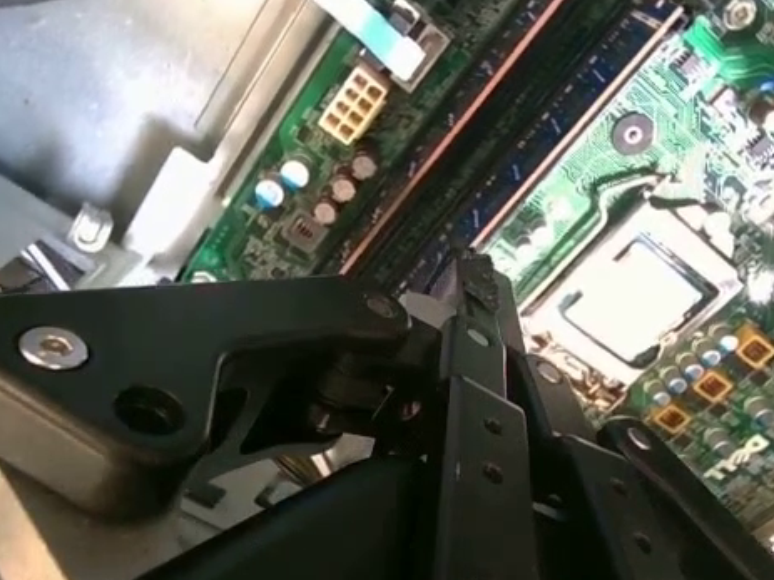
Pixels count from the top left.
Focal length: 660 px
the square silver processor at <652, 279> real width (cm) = 5
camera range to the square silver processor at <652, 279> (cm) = 21
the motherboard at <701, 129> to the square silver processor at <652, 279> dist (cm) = 5
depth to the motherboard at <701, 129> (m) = 0.19
